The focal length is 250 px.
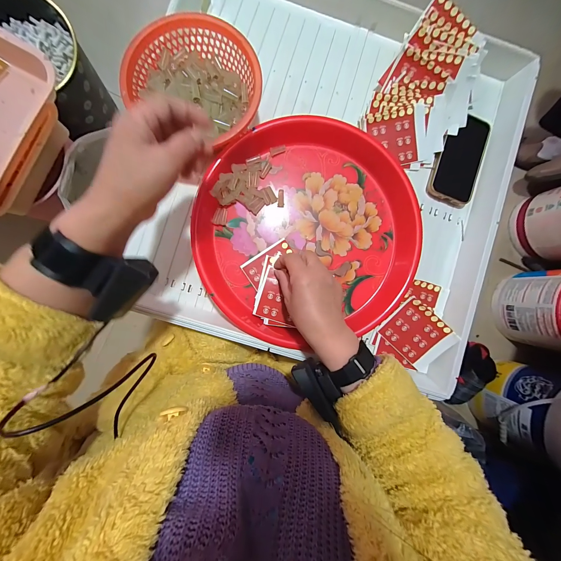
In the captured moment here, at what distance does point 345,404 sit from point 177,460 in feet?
0.562

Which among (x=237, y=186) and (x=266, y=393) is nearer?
(x=266, y=393)

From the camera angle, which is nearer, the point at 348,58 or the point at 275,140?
the point at 275,140

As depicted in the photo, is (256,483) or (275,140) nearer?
(256,483)

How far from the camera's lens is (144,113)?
0.205 meters

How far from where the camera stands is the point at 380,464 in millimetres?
257

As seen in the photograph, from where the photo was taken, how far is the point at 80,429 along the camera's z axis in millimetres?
320

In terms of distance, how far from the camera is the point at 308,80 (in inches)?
15.74

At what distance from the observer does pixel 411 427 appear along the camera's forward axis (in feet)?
0.822

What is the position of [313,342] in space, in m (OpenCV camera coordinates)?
(0.040, 0.073, 0.292)

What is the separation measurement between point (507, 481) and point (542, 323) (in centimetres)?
50.6

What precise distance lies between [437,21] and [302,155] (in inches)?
10.69

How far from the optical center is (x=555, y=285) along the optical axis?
81.0 centimetres

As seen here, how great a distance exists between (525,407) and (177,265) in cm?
105.9

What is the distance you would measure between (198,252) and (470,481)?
0.392 metres

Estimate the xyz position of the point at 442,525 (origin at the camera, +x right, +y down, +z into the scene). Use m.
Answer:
(0.136, 0.206, 0.206)

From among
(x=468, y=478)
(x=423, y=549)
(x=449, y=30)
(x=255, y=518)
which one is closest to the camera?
(x=255, y=518)

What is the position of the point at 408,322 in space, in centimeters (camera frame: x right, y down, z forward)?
(20.4, 6.7, 39.0)

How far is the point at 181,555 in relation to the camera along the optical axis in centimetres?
13.2

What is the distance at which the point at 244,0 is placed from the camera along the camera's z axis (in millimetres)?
408

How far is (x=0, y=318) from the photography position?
18.4 cm

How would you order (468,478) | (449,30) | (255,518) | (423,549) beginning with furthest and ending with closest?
1. (449,30)
2. (468,478)
3. (423,549)
4. (255,518)

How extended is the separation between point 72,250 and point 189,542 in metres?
0.221
